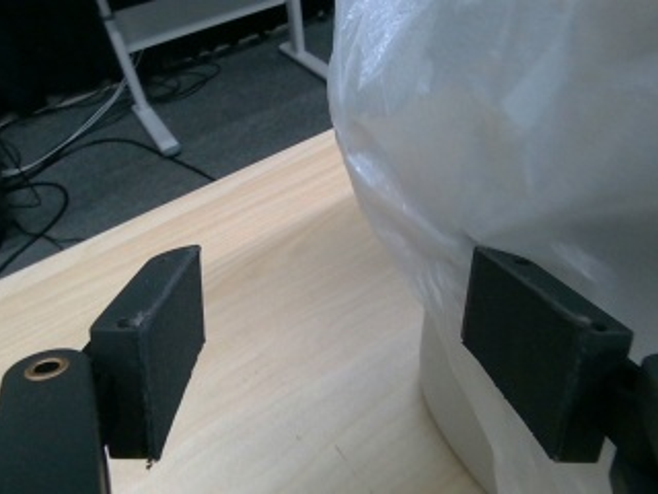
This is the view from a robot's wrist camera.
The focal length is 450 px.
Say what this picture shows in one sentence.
It shows my open gripper over a wooden surface beside a bin-like container covered with a thin plastic bag, with cables on the floor in the background.
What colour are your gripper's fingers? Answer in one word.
Black
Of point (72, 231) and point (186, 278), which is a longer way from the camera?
It's point (72, 231).
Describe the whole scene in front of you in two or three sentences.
My two black gripper fingers are open above a light wooden tabletop, with a white container lined with a translucent plastic bag on the right. Beyond the table's edge, there is a dark carpeted floor with loose cables and the pale legs of another piece of furniture.
